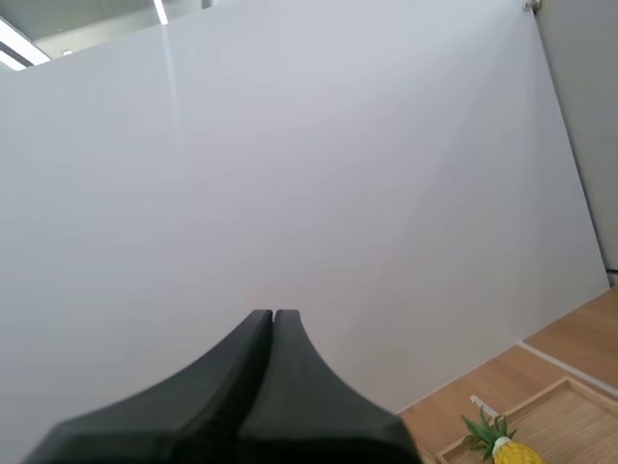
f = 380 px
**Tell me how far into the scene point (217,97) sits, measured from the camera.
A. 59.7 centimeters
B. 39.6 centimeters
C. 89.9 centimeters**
A. 59.7 centimeters

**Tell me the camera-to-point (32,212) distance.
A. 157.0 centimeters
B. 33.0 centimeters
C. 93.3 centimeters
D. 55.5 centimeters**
D. 55.5 centimeters

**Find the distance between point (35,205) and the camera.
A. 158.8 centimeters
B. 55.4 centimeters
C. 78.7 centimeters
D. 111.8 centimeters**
B. 55.4 centimeters

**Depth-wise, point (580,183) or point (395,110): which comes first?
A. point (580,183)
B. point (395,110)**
B. point (395,110)

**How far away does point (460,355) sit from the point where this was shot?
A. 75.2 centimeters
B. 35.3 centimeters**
A. 75.2 centimeters

